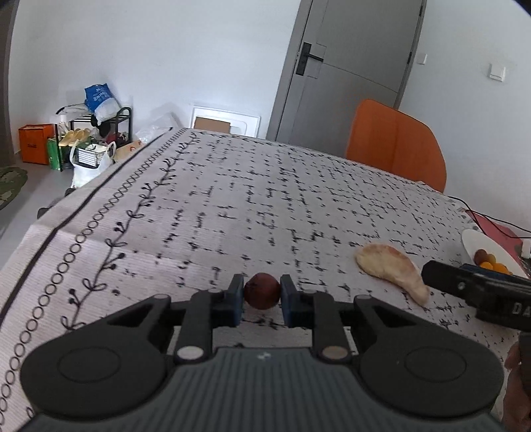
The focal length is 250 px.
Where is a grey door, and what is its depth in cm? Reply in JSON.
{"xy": [345, 69], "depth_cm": 135.4}
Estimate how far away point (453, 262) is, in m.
0.271
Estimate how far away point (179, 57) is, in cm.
129.4
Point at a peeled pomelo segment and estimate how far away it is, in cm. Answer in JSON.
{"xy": [392, 271], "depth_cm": 21.3}
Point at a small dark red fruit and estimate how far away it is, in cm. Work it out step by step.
Position in the image: (262, 295)
Edge pixels: (260, 310), (264, 272)
Size in the image = sqrt((264 - 260)**2 + (310 - 272)**2) = 38 px
Physical size ~ 2.1 cm
Distance from the camera = focal length * physical size / size in the image = 250 * 2.1 / 38 = 13.8 cm
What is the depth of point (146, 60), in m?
1.278
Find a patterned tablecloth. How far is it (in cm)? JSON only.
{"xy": [232, 206], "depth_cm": 25.3}
